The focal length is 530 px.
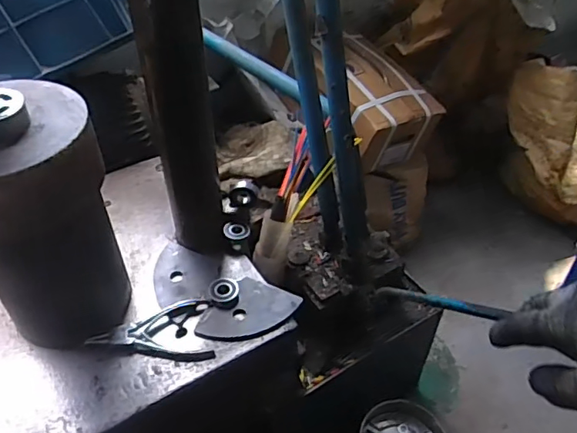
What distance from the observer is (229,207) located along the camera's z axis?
2.354 ft

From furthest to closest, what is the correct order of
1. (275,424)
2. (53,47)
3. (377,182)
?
1. (377,182)
2. (275,424)
3. (53,47)

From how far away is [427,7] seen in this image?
114.5 cm

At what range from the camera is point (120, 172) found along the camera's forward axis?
0.823 metres

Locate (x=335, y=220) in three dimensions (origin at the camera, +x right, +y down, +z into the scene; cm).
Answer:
(6.9, 0.6, 77.7)

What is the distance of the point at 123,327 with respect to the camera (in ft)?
1.977

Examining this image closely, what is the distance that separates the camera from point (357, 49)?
1230mm

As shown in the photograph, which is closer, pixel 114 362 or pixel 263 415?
pixel 114 362

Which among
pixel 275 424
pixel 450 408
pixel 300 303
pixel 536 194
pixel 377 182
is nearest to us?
pixel 300 303

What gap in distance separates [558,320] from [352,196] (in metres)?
0.390

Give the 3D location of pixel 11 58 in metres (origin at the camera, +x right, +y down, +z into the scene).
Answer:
(-0.380, -0.216, 0.736)

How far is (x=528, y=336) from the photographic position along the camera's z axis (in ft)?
1.233

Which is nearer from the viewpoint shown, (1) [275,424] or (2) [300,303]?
(2) [300,303]

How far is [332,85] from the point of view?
0.602 metres

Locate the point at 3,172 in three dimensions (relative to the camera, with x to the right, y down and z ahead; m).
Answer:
(-0.224, -0.034, 0.422)

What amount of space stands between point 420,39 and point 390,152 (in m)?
0.268

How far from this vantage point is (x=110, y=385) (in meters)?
0.567

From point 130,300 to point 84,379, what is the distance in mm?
107

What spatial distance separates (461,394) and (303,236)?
50.2 centimetres

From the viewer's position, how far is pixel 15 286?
517mm

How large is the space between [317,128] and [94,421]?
16.99 inches

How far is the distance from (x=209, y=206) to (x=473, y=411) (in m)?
0.688

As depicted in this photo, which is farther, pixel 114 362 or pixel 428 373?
pixel 428 373
